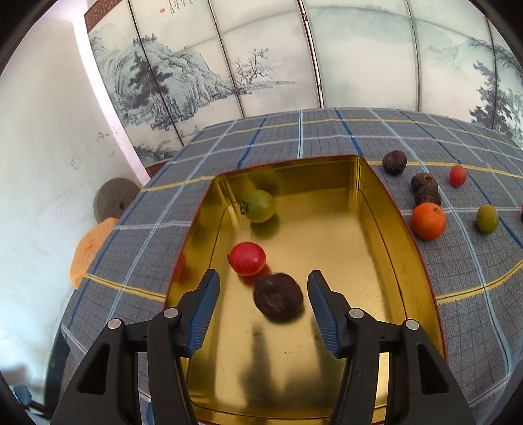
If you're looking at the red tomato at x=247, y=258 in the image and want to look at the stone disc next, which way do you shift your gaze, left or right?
Left
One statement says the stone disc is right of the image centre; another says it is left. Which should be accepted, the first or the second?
The second
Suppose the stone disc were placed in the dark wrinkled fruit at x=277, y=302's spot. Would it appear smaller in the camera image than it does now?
No
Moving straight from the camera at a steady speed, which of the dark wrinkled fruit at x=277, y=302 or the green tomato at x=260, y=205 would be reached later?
The green tomato
